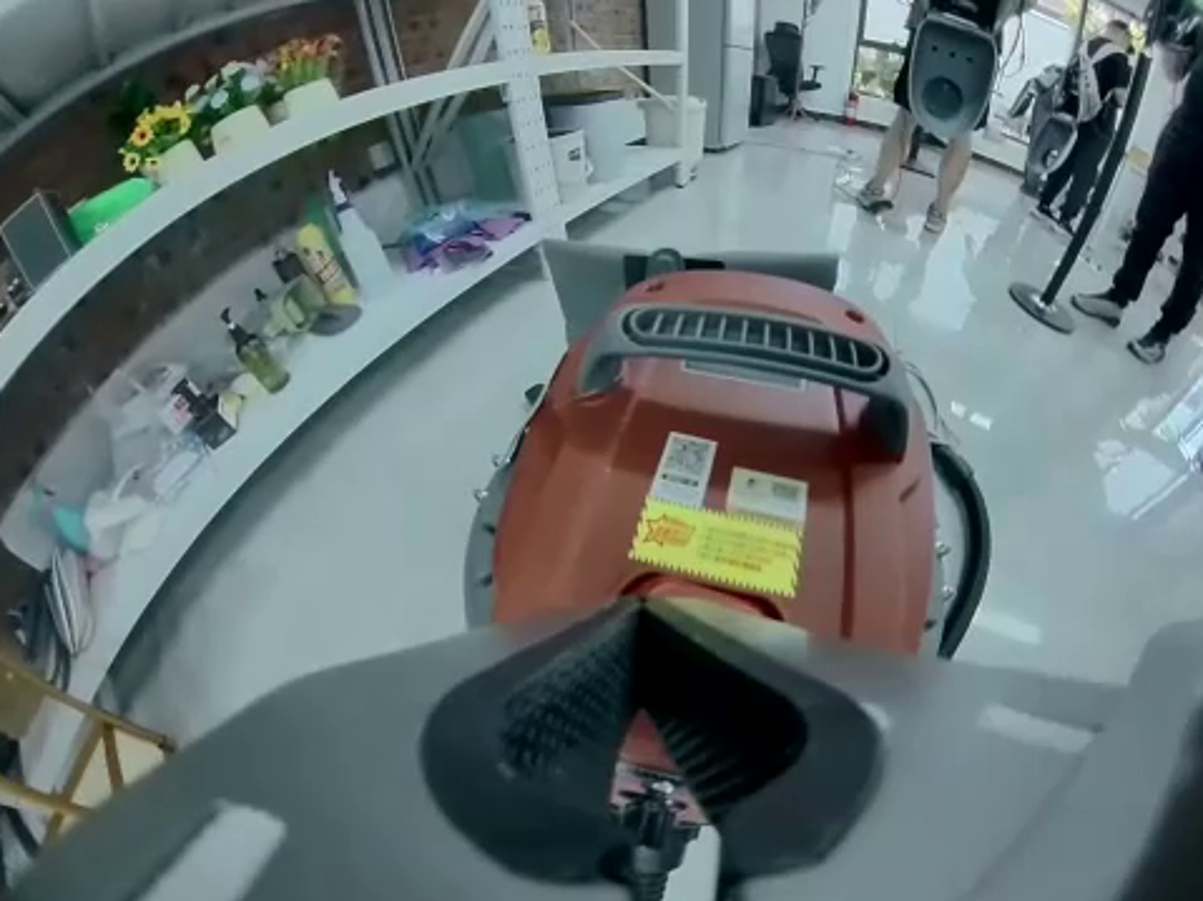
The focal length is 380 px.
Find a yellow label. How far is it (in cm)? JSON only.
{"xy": [727, 548], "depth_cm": 13.4}
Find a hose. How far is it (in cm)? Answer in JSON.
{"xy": [955, 473], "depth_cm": 58.5}
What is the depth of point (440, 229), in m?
0.781
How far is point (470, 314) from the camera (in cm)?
98.5
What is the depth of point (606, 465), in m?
0.149
